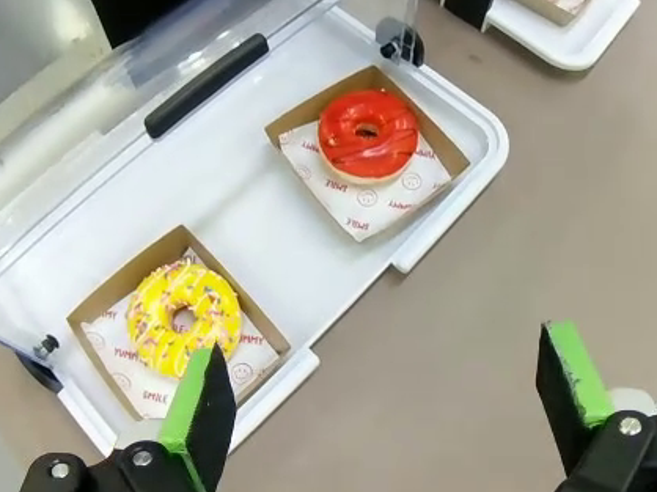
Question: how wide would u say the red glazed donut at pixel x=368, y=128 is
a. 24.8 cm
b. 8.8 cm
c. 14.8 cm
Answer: b

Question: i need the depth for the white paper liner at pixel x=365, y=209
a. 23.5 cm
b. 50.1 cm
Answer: b

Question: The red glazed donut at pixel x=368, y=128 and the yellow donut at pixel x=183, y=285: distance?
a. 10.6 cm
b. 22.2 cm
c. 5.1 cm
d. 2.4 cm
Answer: b

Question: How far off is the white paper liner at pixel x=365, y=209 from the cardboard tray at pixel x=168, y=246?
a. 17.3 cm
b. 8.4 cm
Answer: a

